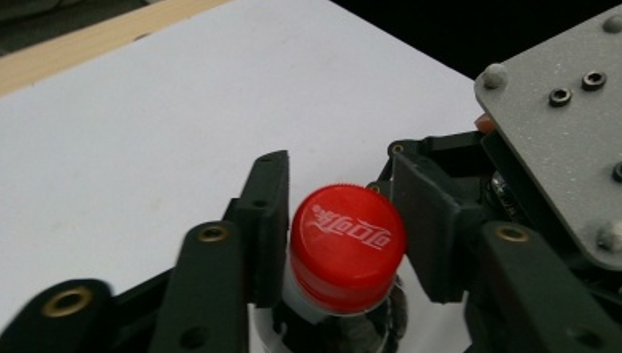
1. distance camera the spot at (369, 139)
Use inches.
It's 15 in away.
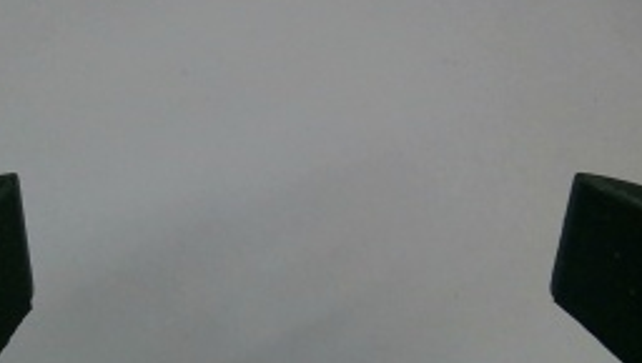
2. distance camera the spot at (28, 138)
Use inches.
It's 8 in away.
